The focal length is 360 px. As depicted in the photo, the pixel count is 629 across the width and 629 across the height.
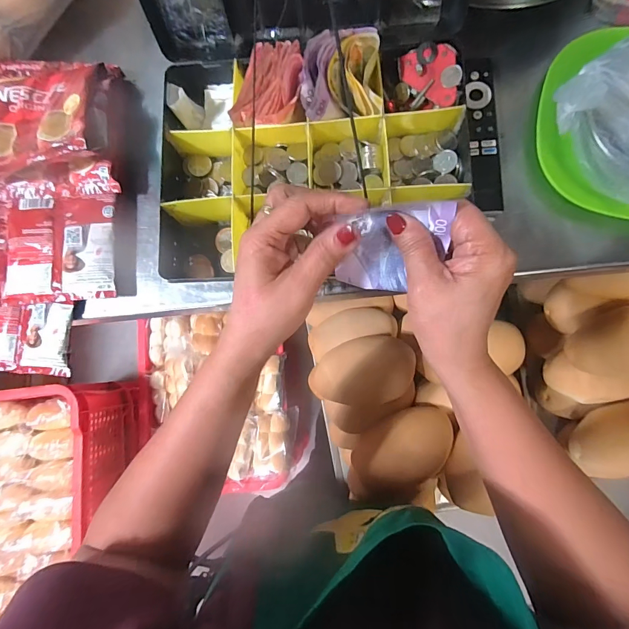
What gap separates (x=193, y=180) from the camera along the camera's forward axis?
0.398 metres

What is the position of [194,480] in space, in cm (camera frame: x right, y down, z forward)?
(-9.0, 12.5, 27.1)

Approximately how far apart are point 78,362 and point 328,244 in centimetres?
122.9

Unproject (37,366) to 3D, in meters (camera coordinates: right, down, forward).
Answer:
(-0.305, 0.057, 0.396)

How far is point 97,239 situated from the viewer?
0.388m

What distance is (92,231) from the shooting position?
38.7 cm

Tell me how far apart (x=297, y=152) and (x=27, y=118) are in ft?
0.913

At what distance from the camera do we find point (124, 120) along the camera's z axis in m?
0.402

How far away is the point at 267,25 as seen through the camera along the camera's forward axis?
0.369 metres

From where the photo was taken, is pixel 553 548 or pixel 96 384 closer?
pixel 553 548

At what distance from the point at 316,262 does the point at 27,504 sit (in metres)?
0.812

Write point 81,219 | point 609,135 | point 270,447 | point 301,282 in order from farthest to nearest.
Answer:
point 270,447 > point 81,219 > point 609,135 > point 301,282

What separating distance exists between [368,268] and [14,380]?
4.853ft

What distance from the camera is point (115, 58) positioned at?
0.434m

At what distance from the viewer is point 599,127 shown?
308 mm

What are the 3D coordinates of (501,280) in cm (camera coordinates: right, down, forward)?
(11.2, -2.0, 21.6)

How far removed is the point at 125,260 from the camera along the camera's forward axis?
0.394 meters

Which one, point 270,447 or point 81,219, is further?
point 270,447

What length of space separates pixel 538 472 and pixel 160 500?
259 mm

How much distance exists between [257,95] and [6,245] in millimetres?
317

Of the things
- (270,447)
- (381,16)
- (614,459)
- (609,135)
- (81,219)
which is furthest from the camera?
(270,447)

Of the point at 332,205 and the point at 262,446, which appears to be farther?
the point at 262,446

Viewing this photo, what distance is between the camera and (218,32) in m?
0.372
